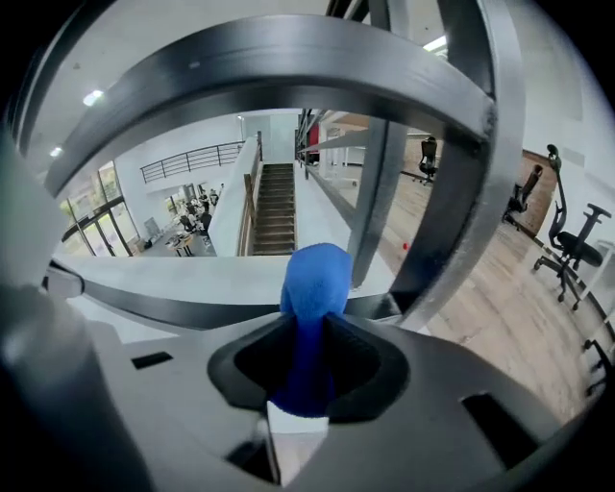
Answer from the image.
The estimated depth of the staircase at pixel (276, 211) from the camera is 4.34 m.
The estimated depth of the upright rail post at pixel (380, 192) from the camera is 0.22 m.
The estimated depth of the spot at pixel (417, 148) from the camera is 3.55 m.
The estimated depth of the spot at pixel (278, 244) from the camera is 3.95 m.
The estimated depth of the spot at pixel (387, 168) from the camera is 0.20 m.
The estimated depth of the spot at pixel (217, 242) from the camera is 2.30 m.
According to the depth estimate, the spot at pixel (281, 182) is 4.81 m from the camera.
